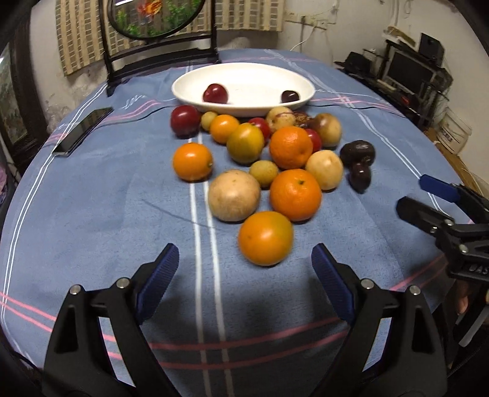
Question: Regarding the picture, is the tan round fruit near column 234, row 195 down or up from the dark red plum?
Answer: Down.

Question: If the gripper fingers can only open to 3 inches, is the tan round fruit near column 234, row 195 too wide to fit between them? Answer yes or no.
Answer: No.

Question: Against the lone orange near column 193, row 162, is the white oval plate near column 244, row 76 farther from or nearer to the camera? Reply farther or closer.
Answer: Farther.

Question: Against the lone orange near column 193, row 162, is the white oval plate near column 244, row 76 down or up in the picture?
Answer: Up.

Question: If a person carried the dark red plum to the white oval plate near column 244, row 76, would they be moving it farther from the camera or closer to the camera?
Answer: Farther.

